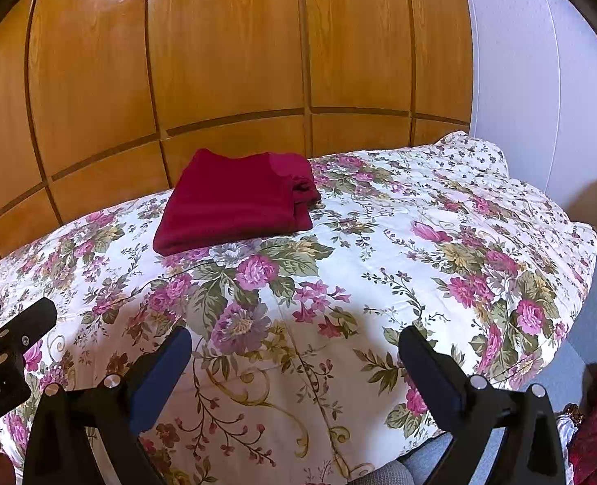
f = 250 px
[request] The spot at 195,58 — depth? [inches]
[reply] 17.4
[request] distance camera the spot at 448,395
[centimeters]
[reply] 6.0
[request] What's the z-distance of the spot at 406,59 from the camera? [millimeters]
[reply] 595
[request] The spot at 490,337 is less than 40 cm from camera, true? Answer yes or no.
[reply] Yes
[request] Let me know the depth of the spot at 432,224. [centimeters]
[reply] 35.9
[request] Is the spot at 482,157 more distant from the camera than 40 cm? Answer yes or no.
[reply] Yes
